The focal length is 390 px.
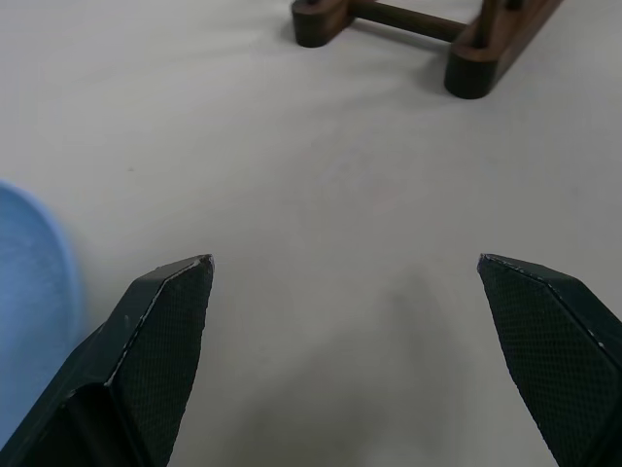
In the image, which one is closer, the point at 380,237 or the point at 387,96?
the point at 380,237

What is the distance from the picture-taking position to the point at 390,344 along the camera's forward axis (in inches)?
4.60

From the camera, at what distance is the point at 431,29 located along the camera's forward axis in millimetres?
205

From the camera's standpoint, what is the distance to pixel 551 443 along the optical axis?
7.2cm

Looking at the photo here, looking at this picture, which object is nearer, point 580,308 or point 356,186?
point 580,308

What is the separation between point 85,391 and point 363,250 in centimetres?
10.2

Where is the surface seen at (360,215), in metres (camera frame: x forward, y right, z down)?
(0.152, 0.019, -0.008)

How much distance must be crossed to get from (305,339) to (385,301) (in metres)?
0.029

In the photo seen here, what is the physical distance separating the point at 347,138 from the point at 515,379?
0.124 m

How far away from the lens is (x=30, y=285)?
13.7 cm

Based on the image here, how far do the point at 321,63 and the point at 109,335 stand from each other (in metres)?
0.195

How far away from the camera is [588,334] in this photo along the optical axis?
0.063m

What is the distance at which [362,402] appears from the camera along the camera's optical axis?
0.106m

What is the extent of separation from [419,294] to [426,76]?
0.128 meters

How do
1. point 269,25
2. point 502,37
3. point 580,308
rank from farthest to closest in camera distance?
point 269,25 > point 502,37 > point 580,308

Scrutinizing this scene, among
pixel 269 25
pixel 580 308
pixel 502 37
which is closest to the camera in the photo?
pixel 580 308

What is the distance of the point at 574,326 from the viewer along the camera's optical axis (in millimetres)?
65

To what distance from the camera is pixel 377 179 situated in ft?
0.531

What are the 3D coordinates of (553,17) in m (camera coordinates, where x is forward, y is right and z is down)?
(0.215, 0.138, -0.124)

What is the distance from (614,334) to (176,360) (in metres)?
0.078

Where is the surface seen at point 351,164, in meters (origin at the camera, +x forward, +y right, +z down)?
(0.168, 0.018, -0.031)

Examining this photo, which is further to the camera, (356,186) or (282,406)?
(356,186)

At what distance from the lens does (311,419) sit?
0.340 feet
